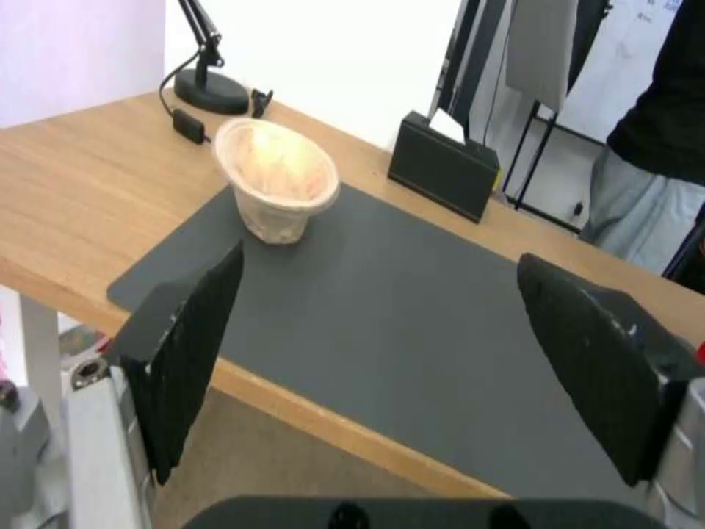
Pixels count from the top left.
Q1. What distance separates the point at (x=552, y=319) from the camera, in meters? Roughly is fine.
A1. 0.11

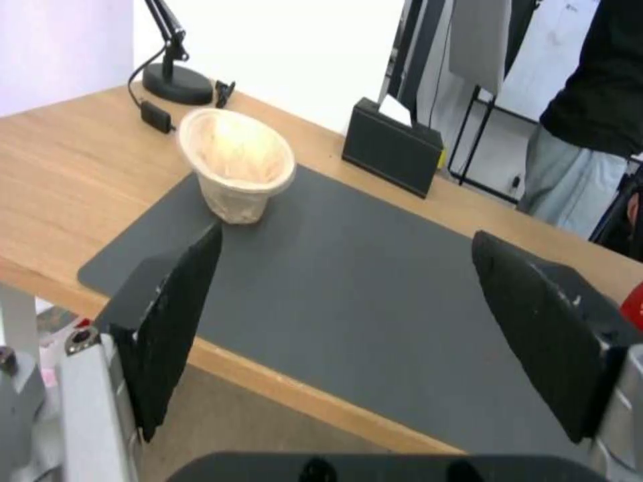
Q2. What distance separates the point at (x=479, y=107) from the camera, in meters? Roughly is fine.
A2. 2.54

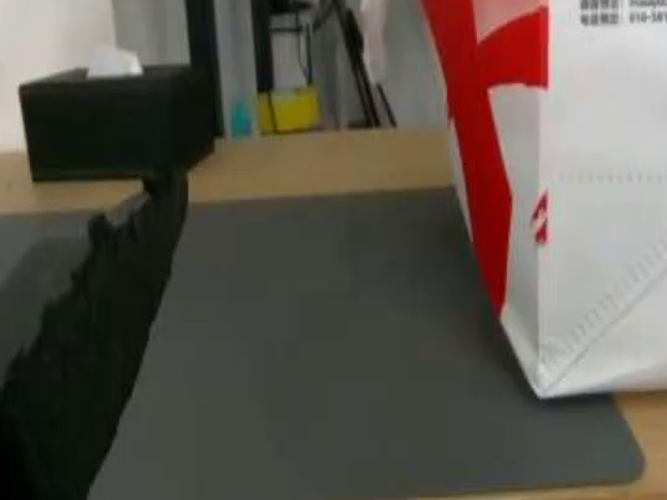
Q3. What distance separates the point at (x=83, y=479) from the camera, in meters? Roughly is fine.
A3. 0.09

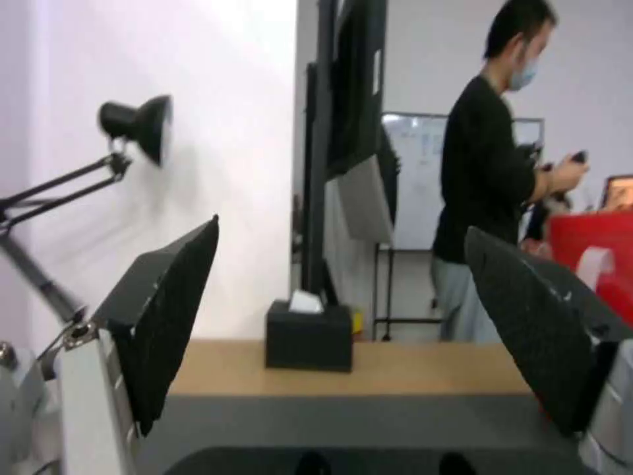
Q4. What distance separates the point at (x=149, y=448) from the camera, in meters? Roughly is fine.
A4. 0.45

